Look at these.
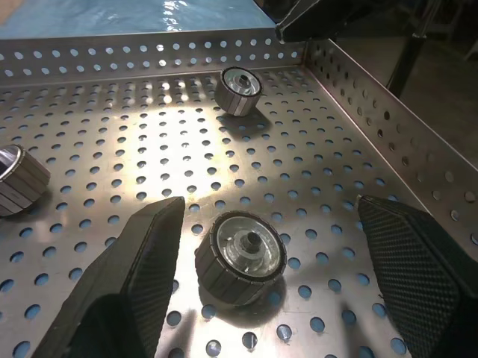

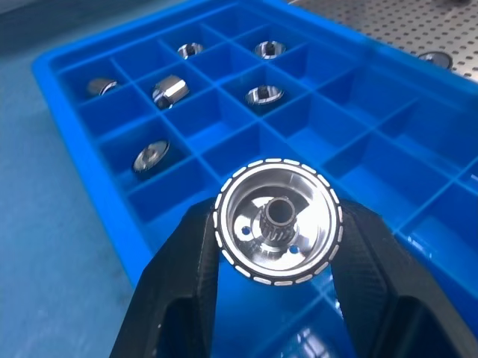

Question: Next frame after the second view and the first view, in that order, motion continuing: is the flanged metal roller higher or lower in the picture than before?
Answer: Higher.

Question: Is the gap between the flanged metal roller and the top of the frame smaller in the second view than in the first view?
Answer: No.

